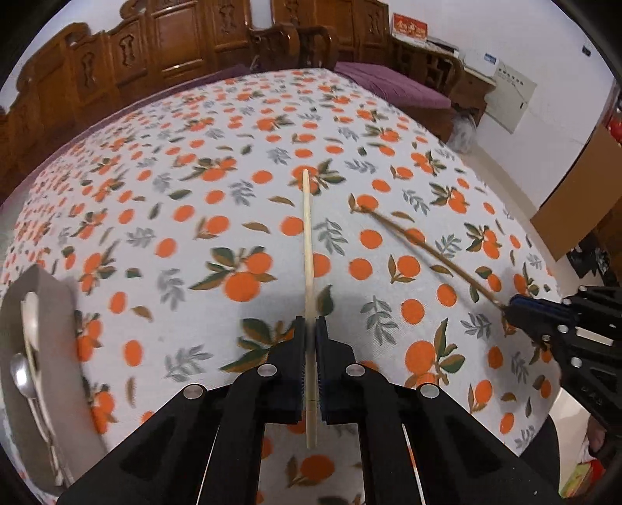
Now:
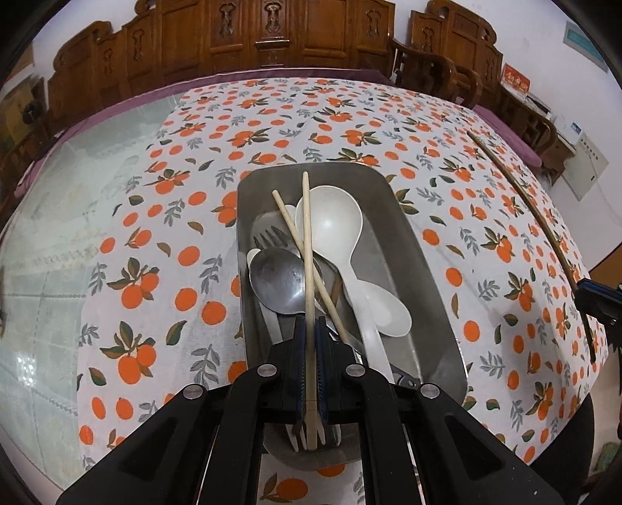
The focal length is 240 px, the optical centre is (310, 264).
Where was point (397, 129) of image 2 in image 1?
[159, 148]
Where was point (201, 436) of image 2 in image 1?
on the gripper
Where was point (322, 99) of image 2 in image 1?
[110, 146]
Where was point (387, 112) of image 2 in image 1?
[168, 125]
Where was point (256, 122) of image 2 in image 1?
[52, 207]
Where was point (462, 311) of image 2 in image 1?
[139, 397]
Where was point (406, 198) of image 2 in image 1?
[111, 254]
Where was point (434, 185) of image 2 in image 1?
[155, 213]
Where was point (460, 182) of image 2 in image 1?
[205, 185]
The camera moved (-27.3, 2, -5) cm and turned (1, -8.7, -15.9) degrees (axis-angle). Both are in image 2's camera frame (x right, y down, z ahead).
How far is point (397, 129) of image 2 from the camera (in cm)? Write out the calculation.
In image 1: (159, 148)
Lens distortion: too large to triangulate
Depth: about 34.5 cm
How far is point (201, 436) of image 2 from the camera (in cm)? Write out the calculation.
In image 1: it moves with the camera, so can't triangulate
Depth: about 5.2 cm
